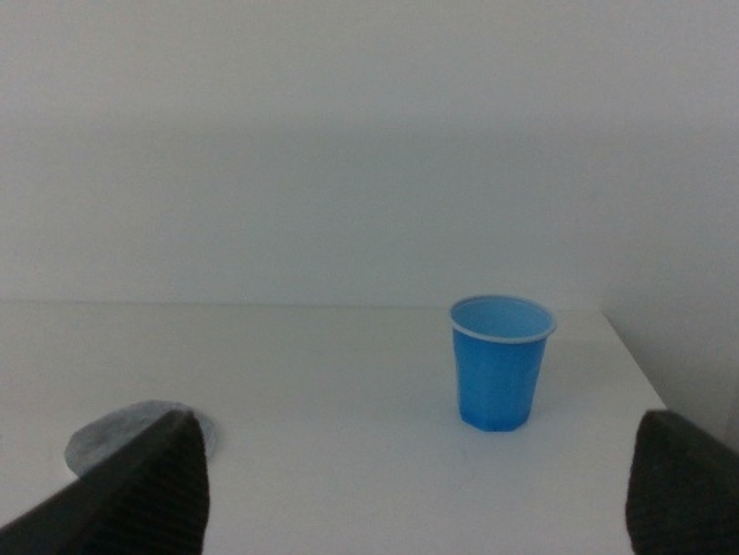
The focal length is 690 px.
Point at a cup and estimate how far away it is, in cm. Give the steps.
Location: (504, 324)
Edges: (502, 296), (502, 430)
Size in the image = 430 − 296 = 134 px
Real size ≈ 9.3 cm
Depth = focal length × real size ÷ size in the image = 690 × 9.3 ÷ 134 = 47.9 cm
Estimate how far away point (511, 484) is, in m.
0.42
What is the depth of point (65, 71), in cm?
58.2
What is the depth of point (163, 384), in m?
0.53
